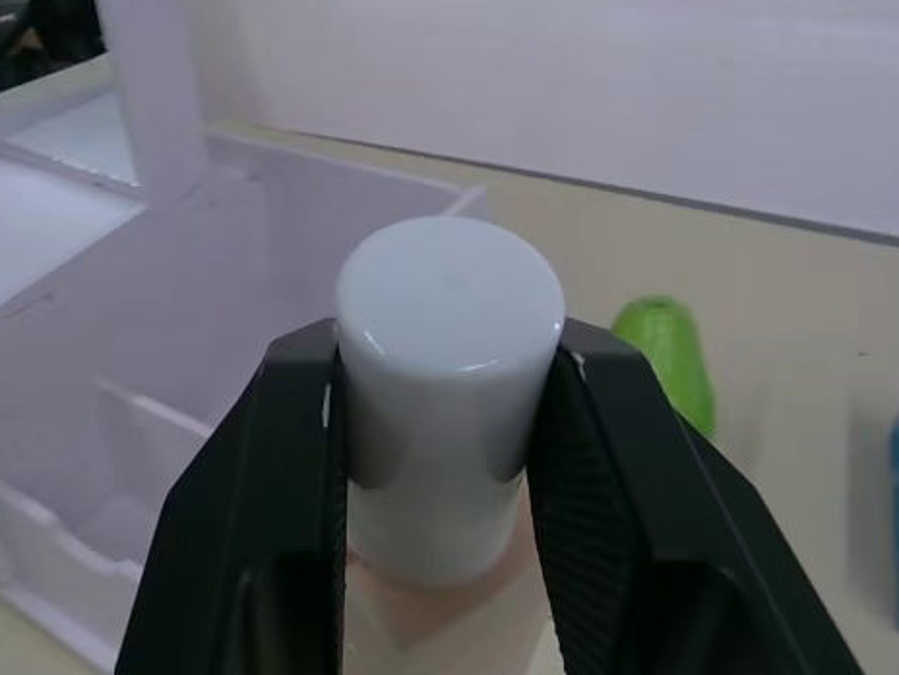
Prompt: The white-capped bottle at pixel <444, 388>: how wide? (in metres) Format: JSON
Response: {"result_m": 0.020}

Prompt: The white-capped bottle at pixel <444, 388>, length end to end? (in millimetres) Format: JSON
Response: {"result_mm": 48}

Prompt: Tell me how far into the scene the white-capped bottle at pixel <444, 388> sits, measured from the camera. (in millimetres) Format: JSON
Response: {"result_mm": 76}

